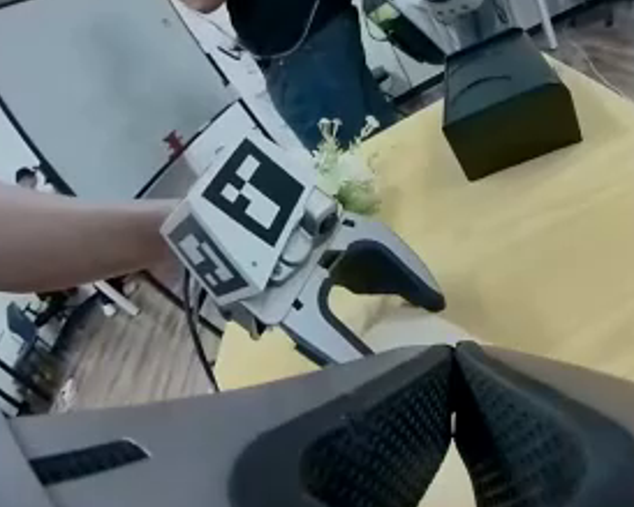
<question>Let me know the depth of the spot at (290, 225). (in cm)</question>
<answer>23.4</answer>
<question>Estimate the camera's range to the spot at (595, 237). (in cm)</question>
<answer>23.0</answer>
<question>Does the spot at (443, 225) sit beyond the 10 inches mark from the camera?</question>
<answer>Yes.</answer>
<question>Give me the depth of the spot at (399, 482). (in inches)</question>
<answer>3.5</answer>
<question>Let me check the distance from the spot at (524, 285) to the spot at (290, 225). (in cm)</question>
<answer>19.2</answer>
